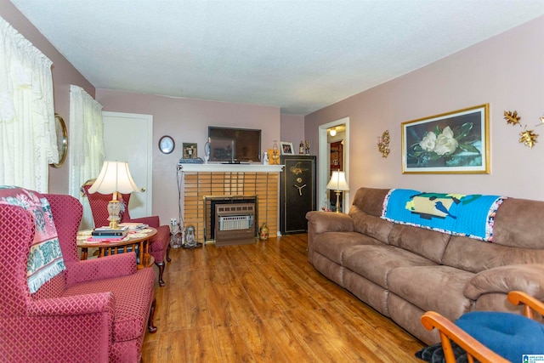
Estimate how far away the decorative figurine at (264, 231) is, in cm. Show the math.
Edges: (264, 222), (264, 240)
Physical span ≈ 33.1 cm
Span in the image = 240 - 222 = 18 px
Focal length ≈ 270 px
Distance = focal length * physical span / span in the image = 270 * 33.1 / 18 = 496.5 cm
